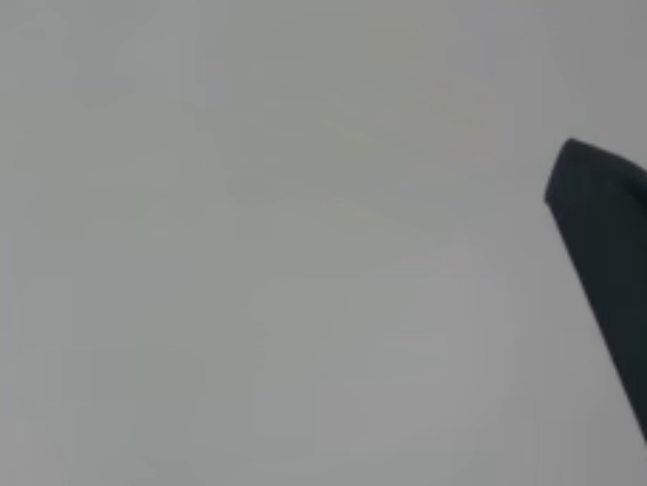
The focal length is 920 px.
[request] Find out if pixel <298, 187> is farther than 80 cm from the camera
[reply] Nope.
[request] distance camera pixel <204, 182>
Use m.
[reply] 0.329 m.
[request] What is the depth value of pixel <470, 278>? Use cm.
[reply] 31.5 cm.
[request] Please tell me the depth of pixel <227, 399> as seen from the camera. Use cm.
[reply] 26.7 cm.
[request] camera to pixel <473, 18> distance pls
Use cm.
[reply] 42.5 cm.
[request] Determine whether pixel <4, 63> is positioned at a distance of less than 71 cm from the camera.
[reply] Yep.
